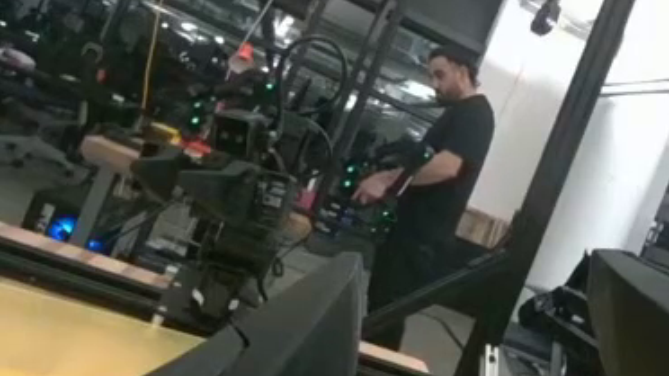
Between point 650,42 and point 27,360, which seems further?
point 650,42

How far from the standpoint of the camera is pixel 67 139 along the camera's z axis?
4.934m

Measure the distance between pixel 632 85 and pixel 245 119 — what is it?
4076mm

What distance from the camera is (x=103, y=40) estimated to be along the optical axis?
456.4cm

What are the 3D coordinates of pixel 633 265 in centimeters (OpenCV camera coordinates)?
(5.0, 1.3, 9.1)

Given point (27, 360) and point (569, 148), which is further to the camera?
point (569, 148)

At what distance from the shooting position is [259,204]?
23.84 inches

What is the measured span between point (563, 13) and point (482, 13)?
74.7cm

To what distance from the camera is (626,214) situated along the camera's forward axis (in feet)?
14.994

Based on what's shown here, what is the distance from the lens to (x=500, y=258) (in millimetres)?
779

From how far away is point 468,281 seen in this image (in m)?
0.781

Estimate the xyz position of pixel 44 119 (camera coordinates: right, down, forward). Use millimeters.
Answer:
(-2218, -538, 4906)

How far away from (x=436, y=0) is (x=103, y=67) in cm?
265.3

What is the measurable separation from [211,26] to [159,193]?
14.001ft

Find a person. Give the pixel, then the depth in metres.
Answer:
(436, 184), 2.249 metres

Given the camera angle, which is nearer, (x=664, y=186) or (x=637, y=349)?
(x=637, y=349)

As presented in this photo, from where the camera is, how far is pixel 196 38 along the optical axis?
4617 mm

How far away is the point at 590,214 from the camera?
466.7cm
